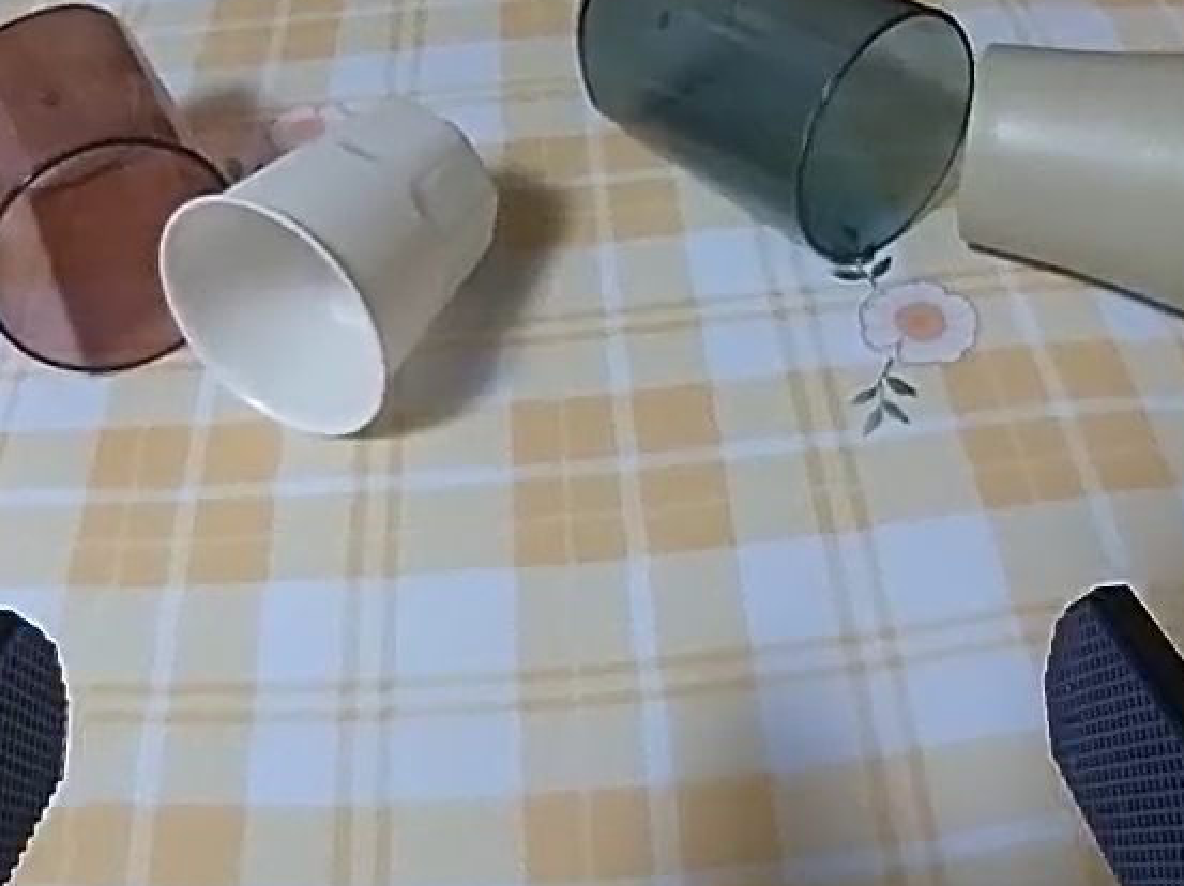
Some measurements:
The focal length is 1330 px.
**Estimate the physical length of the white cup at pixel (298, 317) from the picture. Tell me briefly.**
Roughly 84 millimeters.

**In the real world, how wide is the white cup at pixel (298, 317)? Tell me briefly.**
I'd say 55 millimeters.

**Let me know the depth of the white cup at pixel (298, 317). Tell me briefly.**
About 324 millimeters from the camera.

